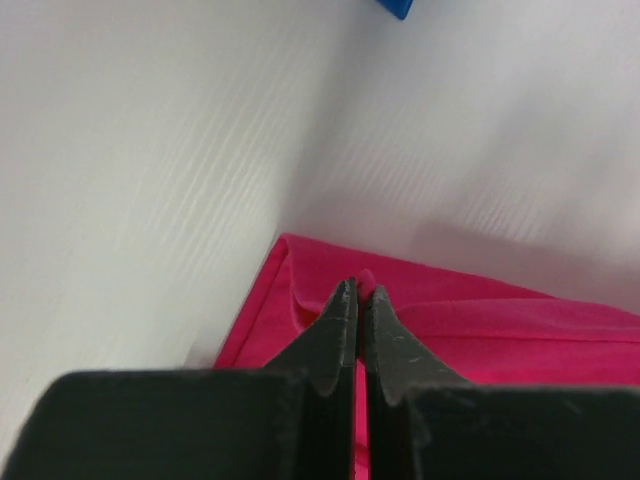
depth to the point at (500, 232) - 9 inches.
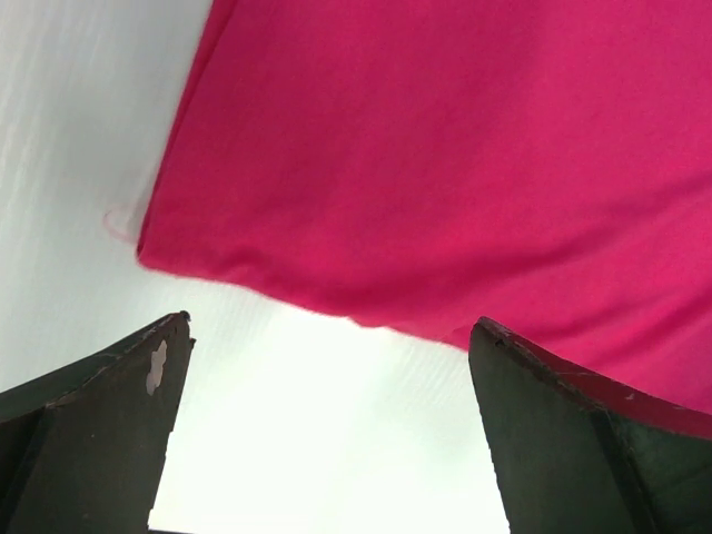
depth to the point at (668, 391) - 13 inches.
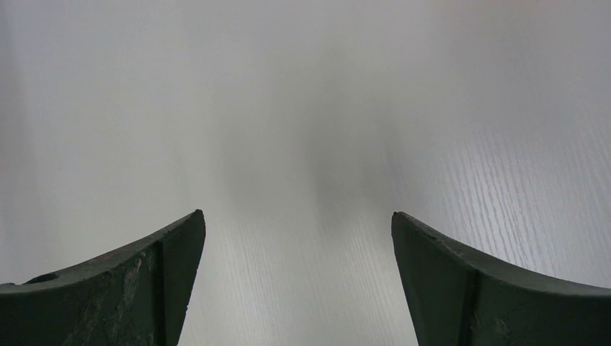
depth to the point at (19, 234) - 15 inches.
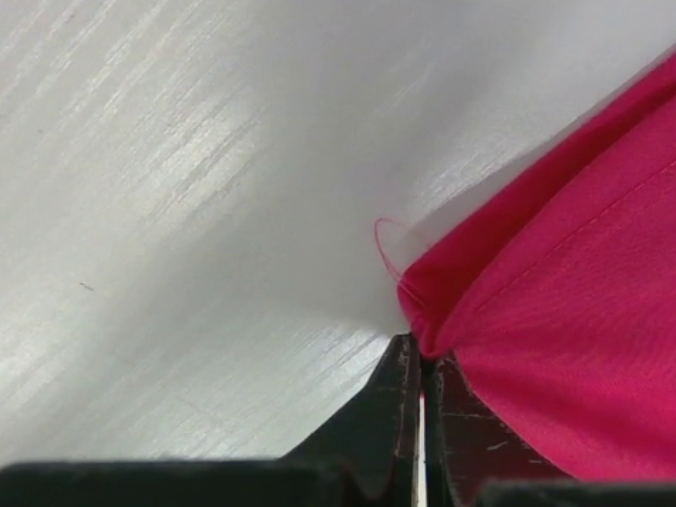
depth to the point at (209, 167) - 5 inches.
